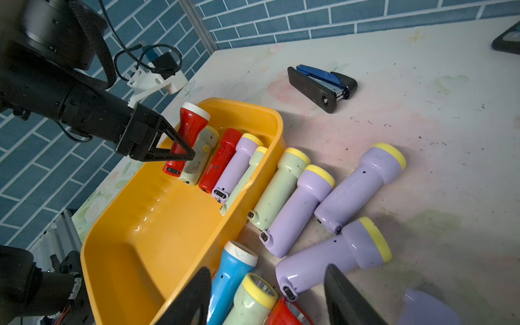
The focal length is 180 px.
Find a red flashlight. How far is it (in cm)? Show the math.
Pixel: (231, 136)
Endpoints: (204, 191), (236, 129)
Size in the image = sqrt((236 - 204)^2 + (191 - 129)^2) = 70 px
Actual size ≈ 12.3 cm
Distance = focal length * actual size / size in the image = 180 * 12.3 / 70 = 31.6 cm
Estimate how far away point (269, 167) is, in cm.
27.1
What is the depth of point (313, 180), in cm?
24.3
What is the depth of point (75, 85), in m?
0.204
